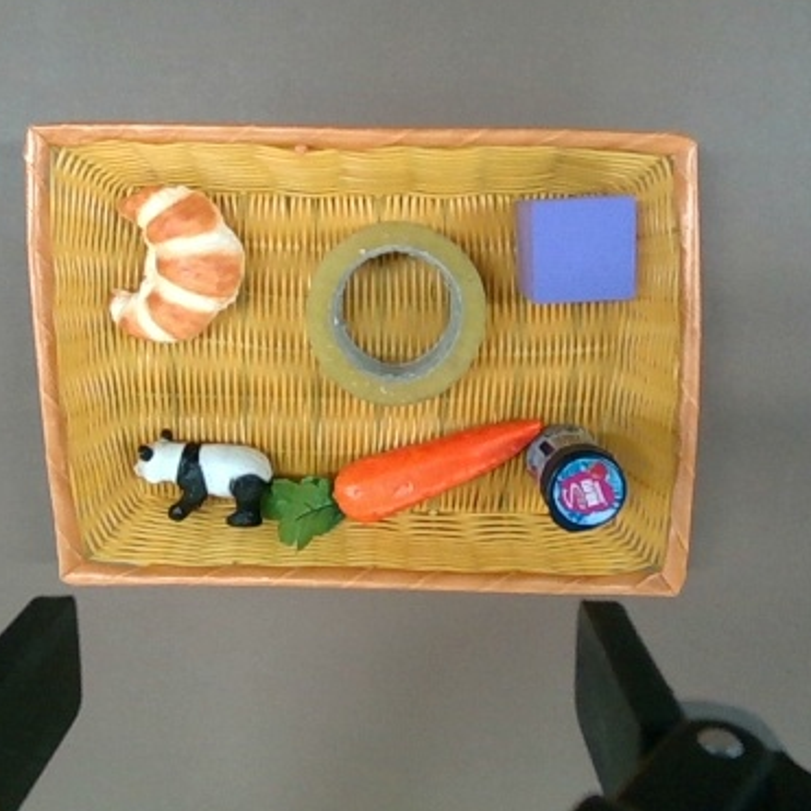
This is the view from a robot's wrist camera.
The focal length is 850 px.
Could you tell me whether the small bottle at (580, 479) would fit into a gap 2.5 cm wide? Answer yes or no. no
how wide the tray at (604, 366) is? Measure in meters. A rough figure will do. It measures about 0.28 m.
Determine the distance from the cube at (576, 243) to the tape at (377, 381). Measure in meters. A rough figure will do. Roughly 0.15 m.
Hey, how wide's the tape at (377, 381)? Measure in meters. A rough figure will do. My estimate is 0.11 m.
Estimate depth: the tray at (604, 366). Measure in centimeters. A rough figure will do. The camera is 57 cm from the tray at (604, 366).
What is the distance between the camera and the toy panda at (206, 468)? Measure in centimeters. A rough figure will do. 55 cm from the camera.
